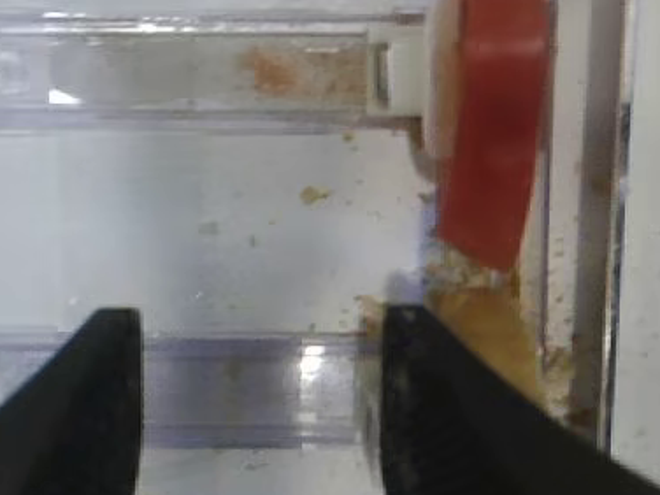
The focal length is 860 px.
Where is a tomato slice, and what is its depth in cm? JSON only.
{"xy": [502, 65], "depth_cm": 18.2}
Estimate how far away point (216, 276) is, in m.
0.268
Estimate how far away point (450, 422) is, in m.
0.087
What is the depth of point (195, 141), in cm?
26.1
